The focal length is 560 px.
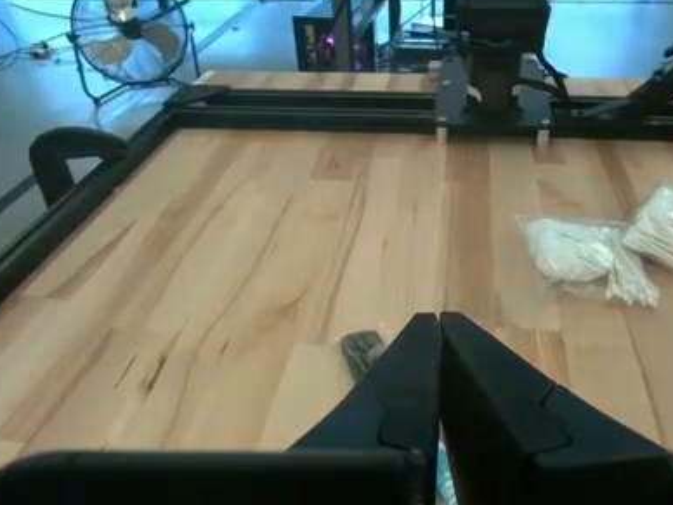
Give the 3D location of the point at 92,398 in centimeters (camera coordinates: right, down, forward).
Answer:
(-14.6, 8.8, 35.7)

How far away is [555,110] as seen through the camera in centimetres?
58.9

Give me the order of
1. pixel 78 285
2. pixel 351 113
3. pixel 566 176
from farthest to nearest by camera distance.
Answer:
1. pixel 351 113
2. pixel 566 176
3. pixel 78 285

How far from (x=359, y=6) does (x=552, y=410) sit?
98.44 inches

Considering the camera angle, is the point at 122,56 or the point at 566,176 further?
the point at 122,56

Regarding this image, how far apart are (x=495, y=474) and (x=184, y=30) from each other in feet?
11.191

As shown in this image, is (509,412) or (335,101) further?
(335,101)

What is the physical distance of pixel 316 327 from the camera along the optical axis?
38.7cm

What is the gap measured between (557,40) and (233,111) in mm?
3117

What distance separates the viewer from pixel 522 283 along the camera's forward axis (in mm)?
401

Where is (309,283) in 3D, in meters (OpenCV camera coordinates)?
(-0.019, 0.023, 0.424)

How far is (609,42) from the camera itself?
10.191 ft

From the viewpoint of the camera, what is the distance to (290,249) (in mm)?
464

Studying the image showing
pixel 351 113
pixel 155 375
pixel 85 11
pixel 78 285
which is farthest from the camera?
pixel 85 11

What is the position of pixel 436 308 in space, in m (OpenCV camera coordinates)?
(0.070, 0.039, 0.390)

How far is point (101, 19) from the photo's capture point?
307.5 centimetres

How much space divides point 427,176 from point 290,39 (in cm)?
338.1

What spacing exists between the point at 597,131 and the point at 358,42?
6.197ft

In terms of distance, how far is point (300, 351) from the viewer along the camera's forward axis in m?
0.371

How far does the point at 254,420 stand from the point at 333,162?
12.33 inches

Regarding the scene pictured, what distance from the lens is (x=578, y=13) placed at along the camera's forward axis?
3.648m

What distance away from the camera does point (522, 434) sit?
0.199ft

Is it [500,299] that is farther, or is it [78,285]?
[78,285]
